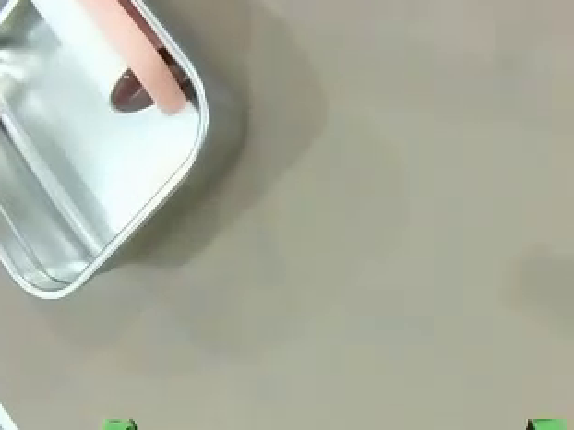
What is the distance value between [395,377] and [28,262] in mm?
175

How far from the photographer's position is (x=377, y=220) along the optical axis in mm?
285

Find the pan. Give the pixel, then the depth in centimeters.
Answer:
(32, 165), 34.2 centimeters

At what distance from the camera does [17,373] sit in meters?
0.37

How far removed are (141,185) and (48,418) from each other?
5.93 inches

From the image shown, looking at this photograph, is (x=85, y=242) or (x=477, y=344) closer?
(x=477, y=344)

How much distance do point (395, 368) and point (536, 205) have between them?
0.305 ft

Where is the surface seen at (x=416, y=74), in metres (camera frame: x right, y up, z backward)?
(0.054, 0.060, -0.275)

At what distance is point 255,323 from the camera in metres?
0.31

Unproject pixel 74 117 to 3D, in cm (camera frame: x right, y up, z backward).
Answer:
(-11.1, 5.2, -33.7)

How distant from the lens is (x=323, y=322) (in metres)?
0.30

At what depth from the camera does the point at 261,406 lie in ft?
1.02

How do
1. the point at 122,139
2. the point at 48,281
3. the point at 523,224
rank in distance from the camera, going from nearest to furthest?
the point at 523,224 → the point at 48,281 → the point at 122,139

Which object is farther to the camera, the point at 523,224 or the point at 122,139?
the point at 122,139

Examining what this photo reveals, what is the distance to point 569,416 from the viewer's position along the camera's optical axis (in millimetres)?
259

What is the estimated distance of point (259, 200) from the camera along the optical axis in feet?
1.00

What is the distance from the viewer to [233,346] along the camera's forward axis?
1.027 feet

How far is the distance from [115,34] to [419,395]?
20.1 cm
